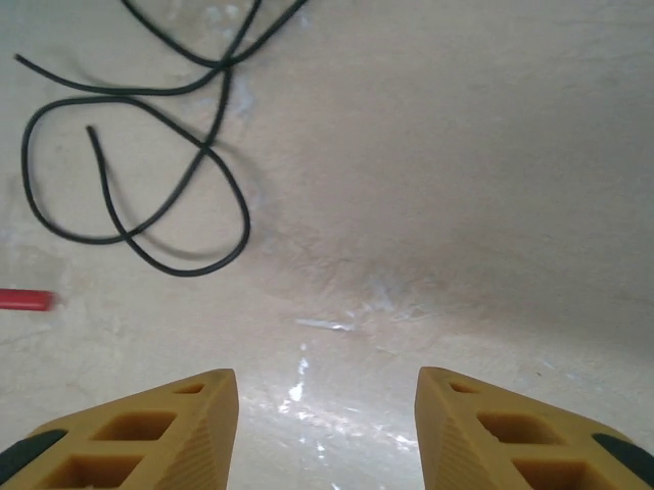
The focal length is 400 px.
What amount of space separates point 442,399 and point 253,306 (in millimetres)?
117

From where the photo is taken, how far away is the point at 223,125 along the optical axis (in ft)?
0.608

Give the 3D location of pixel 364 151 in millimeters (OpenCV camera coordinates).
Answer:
(16, -37, 162)

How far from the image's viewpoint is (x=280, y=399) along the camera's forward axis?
0.175 metres

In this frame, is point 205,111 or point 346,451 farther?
point 205,111

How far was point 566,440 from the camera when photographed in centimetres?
6.2

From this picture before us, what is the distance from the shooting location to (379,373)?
0.525 ft

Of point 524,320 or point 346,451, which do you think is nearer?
point 524,320

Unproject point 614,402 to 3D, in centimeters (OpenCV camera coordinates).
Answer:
(9.7, 5.3, 13.3)

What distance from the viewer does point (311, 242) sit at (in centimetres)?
17.0

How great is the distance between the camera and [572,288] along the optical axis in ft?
0.450

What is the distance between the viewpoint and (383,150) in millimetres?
160

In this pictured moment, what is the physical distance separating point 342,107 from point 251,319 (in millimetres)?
99

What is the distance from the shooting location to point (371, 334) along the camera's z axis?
161 mm

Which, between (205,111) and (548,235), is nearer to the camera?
(548,235)

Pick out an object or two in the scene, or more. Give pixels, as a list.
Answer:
- black cable (134,195)

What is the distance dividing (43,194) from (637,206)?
279 millimetres

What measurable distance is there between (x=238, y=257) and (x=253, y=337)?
3.6 cm
